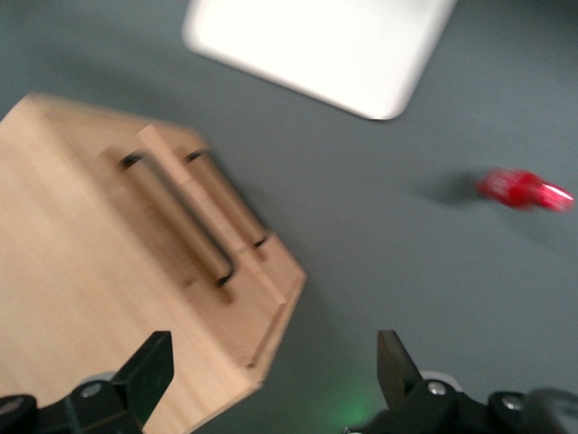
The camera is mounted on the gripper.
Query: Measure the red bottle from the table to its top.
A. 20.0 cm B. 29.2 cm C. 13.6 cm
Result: C. 13.6 cm
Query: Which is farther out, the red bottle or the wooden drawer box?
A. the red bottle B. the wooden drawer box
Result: A. the red bottle
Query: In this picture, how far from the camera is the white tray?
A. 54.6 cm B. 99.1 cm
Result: A. 54.6 cm
